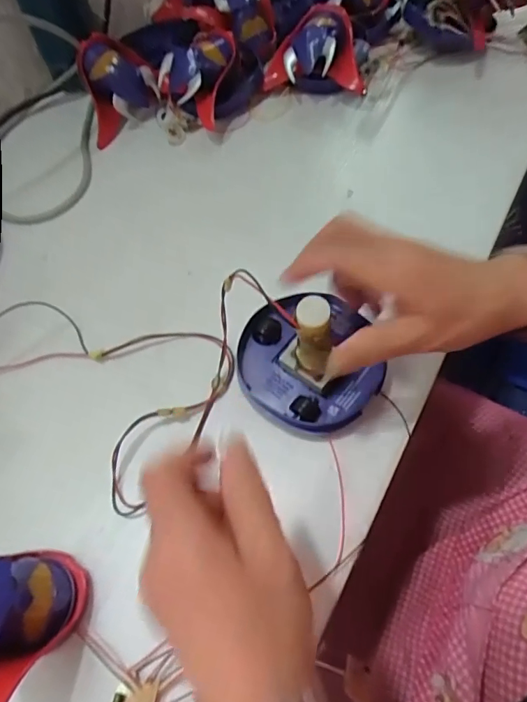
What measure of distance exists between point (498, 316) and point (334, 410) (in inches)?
5.03

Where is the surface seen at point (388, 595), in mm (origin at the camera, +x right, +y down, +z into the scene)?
(160, 313, 600)

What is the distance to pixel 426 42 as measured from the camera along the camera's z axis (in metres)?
0.549

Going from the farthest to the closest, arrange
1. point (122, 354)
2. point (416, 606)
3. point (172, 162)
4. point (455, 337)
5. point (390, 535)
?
point (390, 535) → point (172, 162) → point (416, 606) → point (122, 354) → point (455, 337)

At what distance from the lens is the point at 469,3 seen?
0.516m

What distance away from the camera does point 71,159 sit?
1.759 feet

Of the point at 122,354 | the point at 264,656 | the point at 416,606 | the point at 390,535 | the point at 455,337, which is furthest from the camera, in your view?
the point at 390,535

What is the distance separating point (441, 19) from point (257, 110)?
0.221 meters

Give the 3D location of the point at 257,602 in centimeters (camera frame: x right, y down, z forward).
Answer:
(-0.2, 10.0, 18.6)

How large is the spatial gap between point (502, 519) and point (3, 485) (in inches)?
17.72

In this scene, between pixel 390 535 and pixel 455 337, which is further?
pixel 390 535

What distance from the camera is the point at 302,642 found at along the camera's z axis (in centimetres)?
18.1

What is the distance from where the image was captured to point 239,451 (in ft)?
0.762

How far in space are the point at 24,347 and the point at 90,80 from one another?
0.320 m

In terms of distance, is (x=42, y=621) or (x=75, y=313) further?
(x=75, y=313)

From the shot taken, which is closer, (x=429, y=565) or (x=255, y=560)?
(x=255, y=560)

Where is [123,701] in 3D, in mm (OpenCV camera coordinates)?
(-82, 206, 275)

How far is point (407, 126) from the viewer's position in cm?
56.6

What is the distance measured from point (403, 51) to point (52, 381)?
553 mm

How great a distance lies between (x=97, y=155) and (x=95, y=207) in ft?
0.230

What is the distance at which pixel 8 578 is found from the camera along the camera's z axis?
272 millimetres

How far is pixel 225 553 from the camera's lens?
0.197 meters

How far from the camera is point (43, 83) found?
0.619 meters
